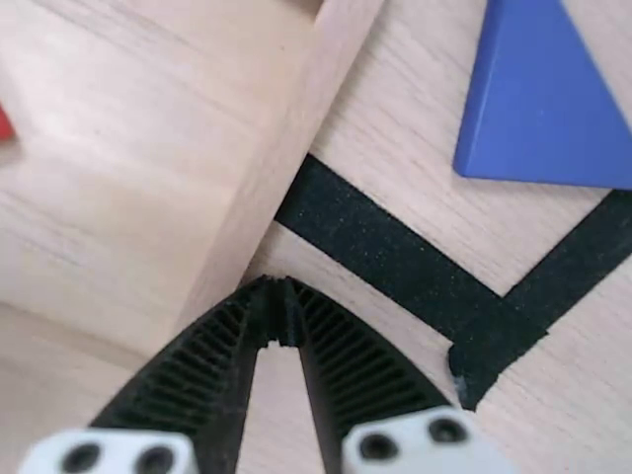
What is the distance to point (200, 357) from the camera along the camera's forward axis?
0.093 meters

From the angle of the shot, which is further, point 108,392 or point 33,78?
point 108,392

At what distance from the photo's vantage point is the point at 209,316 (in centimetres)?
10.3

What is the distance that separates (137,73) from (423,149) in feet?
0.220

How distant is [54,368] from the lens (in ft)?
0.428

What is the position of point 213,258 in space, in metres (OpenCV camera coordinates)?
(-0.025, 0.007, 0.117)

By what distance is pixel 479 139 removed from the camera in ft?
0.323

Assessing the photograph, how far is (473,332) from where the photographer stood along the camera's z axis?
12.8 centimetres

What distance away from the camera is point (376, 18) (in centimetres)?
9.6

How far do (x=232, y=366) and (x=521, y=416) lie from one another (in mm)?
102

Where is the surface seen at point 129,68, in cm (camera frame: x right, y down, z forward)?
(-4.0, -3.6, 9.9)

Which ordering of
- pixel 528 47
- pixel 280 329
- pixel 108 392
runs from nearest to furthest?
1. pixel 528 47
2. pixel 280 329
3. pixel 108 392

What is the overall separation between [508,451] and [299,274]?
0.095 metres

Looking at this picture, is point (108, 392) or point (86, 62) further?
point (108, 392)

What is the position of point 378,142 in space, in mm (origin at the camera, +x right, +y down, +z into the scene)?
(16, -21, 107)

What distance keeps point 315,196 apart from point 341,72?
0.096 ft

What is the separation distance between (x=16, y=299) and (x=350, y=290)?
0.090 m

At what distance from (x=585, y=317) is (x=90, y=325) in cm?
13.8

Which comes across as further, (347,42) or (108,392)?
(108,392)

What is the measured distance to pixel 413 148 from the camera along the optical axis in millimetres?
107

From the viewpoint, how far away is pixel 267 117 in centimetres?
10.3

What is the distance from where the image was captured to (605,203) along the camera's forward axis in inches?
4.48

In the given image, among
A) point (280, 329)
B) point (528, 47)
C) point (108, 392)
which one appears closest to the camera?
point (528, 47)
